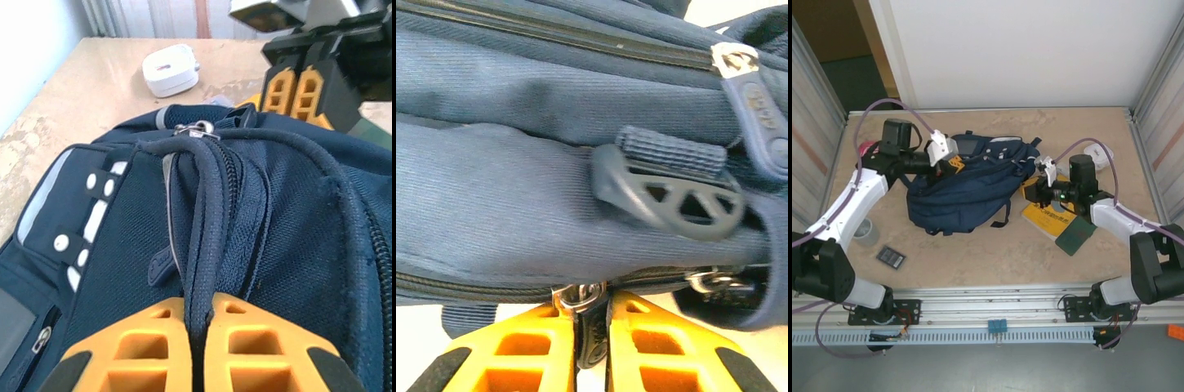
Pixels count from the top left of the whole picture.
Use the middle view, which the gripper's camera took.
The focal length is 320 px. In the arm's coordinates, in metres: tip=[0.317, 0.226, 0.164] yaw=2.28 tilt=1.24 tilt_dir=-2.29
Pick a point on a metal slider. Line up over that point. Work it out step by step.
Metal slider: at (576, 295)
Where the gripper would land: (593, 310)
Error right in the picture ≈ 0.000 m
Error up in the picture ≈ 0.000 m
Picture right, in the arm's axes = (cos(yaw), sin(yaw)) = (cos(2.28), sin(2.28)) = (-0.651, 0.759)
Picture up, in the arm's axes = (-sin(yaw), cos(yaw)) = (-0.759, -0.651)
Move = error right × picture right + error up × picture up = 0.000 × (-0.651, 0.759) + 0.000 × (-0.759, -0.651) = (0.000, 0.000) m
Goal = tip + move = (0.317, 0.226) + (0.000, 0.000) = (0.317, 0.226) m
Length of the move = √(0.000² + 0.000²) = 0.000 m
Lined up before the move (within 0.02 m)? 0.000 < 0.02, so yes
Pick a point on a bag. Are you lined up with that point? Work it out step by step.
Bag: at (479, 196)
Where the gripper would land: (593, 310)
Error right in the picture ≈ -0.010 m
Error up in the picture ≈ 0.010 m
Picture right, in the arm's axes = (cos(yaw), sin(yaw)) = (cos(2.28), sin(2.28)) = (-0.651, 0.759)
Picture up, in the arm's axes = (-sin(yaw), cos(yaw)) = (-0.759, -0.651)
Move = error right × picture right + error up × picture up = -0.010 × (-0.651, 0.759) + 0.010 × (-0.759, -0.651) = (-0.001, -0.014) m
Goal = tip + move = (0.317, 0.226) + (-0.001, -0.014) = (0.316, 0.212) m
Length of the move = √((-0.001)² + (-0.014)²) = 0.014 m
Lined up (within 0.02 m)? 0.014 < 0.02, so yes
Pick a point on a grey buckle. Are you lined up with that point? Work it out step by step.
Grey buckle: at (671, 192)
Where the gripper would land: (593, 310)
Error right in the picture ≈ 0.030 m
Error up in the picture ≈ 0.012 m
Picture right, in the arm's axes = (cos(yaw), sin(yaw)) = (cos(2.28), sin(2.28)) = (-0.651, 0.759)
Picture up, in the arm's axes = (-sin(yaw), cos(yaw)) = (-0.759, -0.651)
Move = error right × picture right + error up × picture up = 0.030 × (-0.651, 0.759) + 0.012 × (-0.759, -0.651) = (-0.029, 0.015) m
Goal = tip + move = (0.317, 0.226) + (-0.029, 0.015) = (0.288, 0.241) m
Length of the move = √((-0.029)² + 0.015²) = 0.033 m
Lined up (within 0.02 m)? 0.033 ≥ 0.02, so no
